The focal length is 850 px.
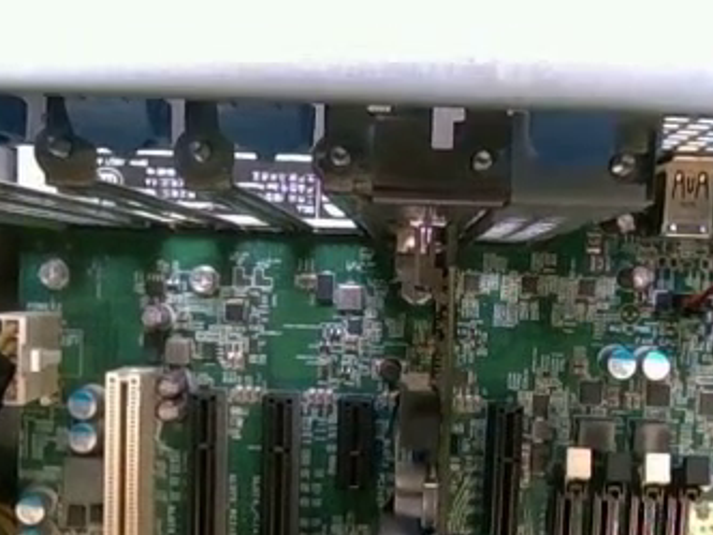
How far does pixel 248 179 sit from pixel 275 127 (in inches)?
0.90

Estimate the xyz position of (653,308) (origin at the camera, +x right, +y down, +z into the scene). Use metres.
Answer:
(0.082, 0.011, 0.228)

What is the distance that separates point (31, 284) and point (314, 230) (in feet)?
0.262

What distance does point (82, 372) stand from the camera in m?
0.236

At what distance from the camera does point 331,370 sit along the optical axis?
0.765 feet

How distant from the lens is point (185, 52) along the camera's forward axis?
0.267ft

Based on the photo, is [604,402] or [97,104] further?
[604,402]

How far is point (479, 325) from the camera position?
231 mm

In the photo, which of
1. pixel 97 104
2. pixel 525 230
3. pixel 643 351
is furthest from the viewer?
pixel 643 351

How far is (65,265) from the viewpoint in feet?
0.779

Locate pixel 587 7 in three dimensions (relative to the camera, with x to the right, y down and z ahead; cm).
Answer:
(2.1, -2.4, 8.0)

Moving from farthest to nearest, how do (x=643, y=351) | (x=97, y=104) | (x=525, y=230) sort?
1. (x=643, y=351)
2. (x=525, y=230)
3. (x=97, y=104)

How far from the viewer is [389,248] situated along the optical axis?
233 mm

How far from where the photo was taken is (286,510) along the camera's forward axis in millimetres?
226

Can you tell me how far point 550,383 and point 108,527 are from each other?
12.5 cm

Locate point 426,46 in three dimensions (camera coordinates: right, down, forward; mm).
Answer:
(7, -20, 80)

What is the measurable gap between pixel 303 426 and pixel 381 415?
0.85 inches

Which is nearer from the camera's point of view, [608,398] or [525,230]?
[525,230]

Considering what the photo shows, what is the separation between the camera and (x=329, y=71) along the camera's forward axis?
0.265 ft

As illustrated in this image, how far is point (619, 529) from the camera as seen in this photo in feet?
0.739

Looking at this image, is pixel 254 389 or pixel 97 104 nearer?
pixel 97 104

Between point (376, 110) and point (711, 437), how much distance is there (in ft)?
0.510

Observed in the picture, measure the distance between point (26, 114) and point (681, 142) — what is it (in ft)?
0.435
